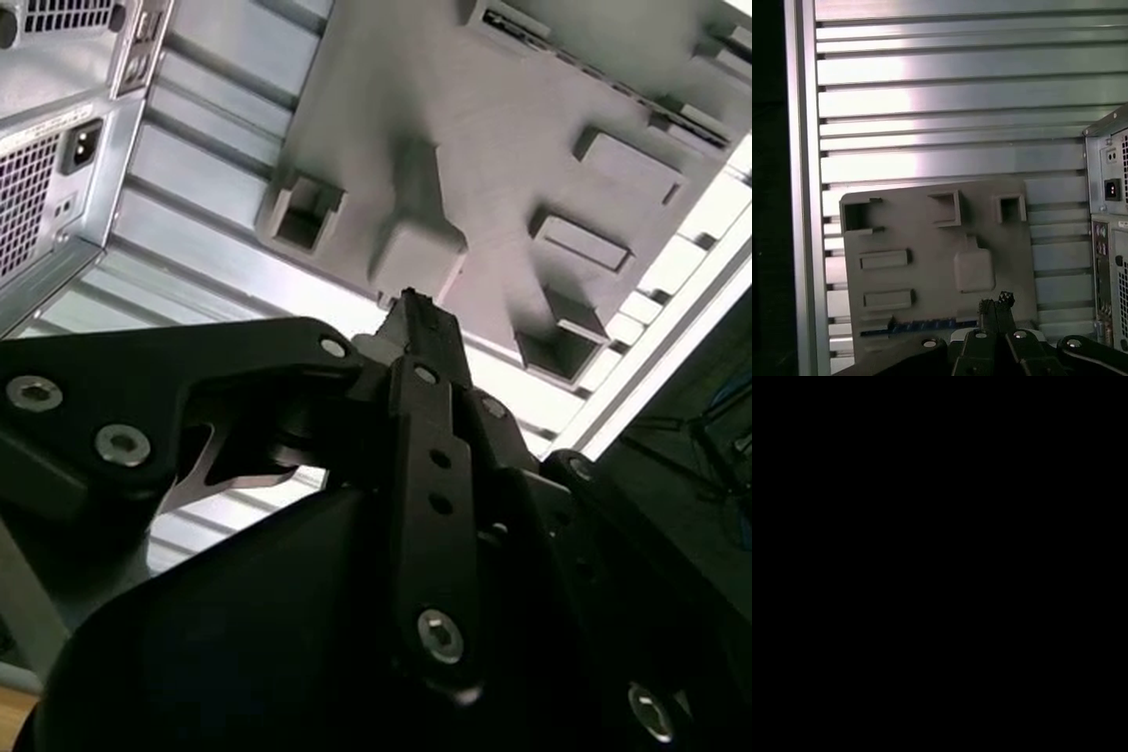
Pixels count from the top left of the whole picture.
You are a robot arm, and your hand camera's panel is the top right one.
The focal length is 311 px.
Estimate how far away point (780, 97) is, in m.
1.194
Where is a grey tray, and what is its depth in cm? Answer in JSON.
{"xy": [921, 235], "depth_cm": 36.3}
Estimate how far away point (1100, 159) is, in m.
0.363
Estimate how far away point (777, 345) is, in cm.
116.3
